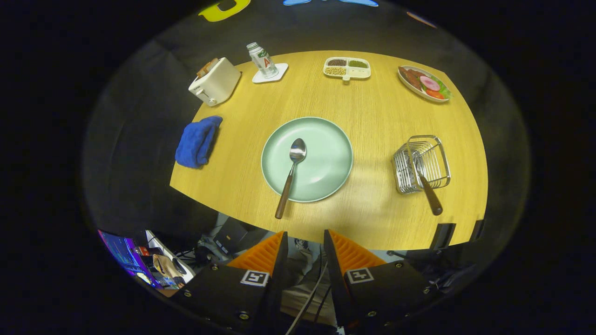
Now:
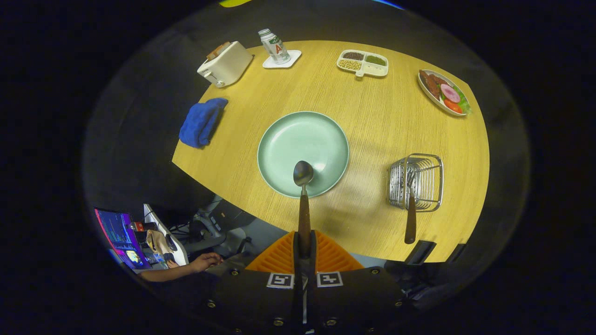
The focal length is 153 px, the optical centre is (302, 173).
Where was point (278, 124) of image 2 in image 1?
[278, 133]
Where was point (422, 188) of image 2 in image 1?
[427, 171]
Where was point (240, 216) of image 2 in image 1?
[246, 238]
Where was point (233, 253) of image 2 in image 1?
hidden
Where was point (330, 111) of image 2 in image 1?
[325, 115]
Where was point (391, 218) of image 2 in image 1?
[406, 207]
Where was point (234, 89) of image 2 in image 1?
[227, 106]
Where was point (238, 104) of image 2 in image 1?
[233, 120]
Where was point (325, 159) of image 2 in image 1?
[330, 160]
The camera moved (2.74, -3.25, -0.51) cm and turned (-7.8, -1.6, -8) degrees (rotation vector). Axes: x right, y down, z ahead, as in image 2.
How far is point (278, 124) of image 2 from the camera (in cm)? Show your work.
In image 1: (278, 133)
Lens distortion: too large to triangulate
Depth ≈ 35.5 cm
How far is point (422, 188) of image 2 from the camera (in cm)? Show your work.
In image 1: (427, 171)
Lens distortion: too large to triangulate
Depth ≈ 25.6 cm
